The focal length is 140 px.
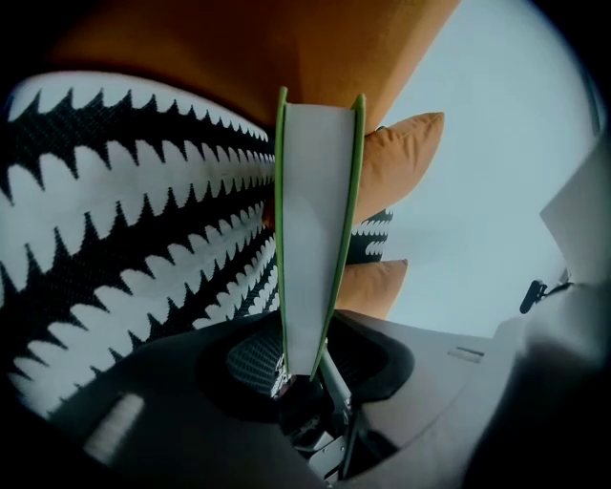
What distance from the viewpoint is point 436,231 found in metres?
0.39

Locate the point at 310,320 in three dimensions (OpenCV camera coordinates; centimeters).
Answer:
(0.4, 5.0, 8.7)

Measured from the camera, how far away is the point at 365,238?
38.0cm

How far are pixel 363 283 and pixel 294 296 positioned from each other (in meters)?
0.29

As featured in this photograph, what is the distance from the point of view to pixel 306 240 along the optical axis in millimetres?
67

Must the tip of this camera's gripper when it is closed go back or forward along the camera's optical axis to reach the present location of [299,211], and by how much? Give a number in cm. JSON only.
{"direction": "back", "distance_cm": 4.8}

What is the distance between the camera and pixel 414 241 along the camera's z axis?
42.2cm

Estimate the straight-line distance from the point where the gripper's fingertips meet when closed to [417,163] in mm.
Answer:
250

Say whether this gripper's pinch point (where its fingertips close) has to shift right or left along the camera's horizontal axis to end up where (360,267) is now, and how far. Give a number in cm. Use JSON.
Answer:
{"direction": "right", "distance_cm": 13.0}

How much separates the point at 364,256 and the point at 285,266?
14.70 inches

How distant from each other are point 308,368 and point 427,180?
530 millimetres

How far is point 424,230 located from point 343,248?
19.98 inches

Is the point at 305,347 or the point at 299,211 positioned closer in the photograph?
the point at 299,211

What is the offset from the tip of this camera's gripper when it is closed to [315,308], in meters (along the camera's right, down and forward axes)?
(-0.002, -0.014, -0.028)

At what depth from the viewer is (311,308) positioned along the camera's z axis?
0.270ft

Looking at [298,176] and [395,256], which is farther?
[395,256]

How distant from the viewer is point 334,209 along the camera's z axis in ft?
0.20

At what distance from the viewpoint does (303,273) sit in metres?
0.07

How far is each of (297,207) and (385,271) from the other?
362mm

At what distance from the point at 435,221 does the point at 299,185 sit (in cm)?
54.3

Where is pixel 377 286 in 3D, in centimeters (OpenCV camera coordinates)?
(17.9, 10.7, 32.7)

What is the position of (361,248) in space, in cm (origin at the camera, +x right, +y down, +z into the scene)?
(15.8, 1.6, 39.0)

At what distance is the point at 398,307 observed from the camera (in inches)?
21.20

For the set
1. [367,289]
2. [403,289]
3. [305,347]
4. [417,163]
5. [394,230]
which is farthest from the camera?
[403,289]

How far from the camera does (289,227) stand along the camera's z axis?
65 mm

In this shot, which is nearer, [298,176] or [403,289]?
[298,176]

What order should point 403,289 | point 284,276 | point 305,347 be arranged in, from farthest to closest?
point 403,289 → point 305,347 → point 284,276
